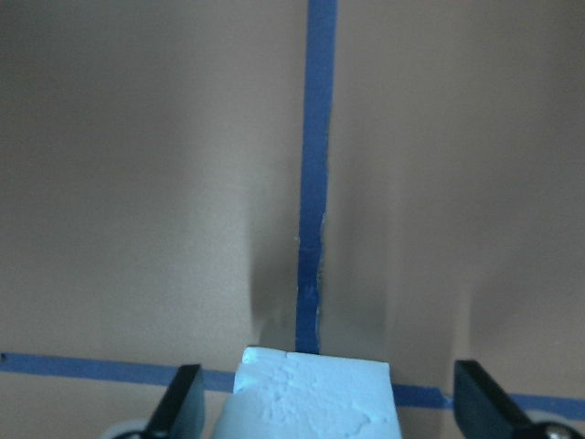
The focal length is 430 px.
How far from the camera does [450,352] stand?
0.166 m

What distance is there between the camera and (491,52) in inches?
5.55

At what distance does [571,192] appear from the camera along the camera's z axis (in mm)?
148

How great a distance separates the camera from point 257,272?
0.168 m

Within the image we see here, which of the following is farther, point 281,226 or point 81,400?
point 81,400

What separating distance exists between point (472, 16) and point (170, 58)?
0.343 ft

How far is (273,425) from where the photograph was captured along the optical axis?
0.132 m

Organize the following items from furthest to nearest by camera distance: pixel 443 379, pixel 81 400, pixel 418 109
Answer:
pixel 81 400 > pixel 443 379 > pixel 418 109

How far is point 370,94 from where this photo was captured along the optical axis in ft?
0.487

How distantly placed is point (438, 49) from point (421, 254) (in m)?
0.072

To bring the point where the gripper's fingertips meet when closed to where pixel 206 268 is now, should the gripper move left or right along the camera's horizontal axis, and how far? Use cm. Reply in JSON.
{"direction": "left", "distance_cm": 4.7}

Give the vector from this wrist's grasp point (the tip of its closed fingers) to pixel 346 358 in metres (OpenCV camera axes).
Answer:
(0.009, -0.002, 0.009)

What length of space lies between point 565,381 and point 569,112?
102 millimetres

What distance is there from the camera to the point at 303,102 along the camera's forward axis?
152 millimetres

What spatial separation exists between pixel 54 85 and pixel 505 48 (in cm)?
16.2

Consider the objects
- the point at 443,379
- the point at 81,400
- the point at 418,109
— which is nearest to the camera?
the point at 418,109

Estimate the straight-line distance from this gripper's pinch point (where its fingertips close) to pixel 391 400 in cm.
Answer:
2.6

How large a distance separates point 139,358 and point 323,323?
0.267 feet

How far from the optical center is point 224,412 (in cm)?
13.8

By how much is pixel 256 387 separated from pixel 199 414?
0.068ft

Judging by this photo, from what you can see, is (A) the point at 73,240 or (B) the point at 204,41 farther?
(A) the point at 73,240

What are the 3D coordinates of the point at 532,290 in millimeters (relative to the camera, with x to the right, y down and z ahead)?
(88, 26, 157)

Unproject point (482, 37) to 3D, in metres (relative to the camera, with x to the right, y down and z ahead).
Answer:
(0.062, -0.060, 0.140)

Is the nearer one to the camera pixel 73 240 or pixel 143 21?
pixel 143 21

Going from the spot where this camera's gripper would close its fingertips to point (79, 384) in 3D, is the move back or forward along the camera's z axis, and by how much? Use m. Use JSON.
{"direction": "forward", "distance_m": 0.029}

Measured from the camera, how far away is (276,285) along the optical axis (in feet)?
0.552

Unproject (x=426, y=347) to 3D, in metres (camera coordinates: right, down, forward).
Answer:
(0.052, 0.050, 0.167)
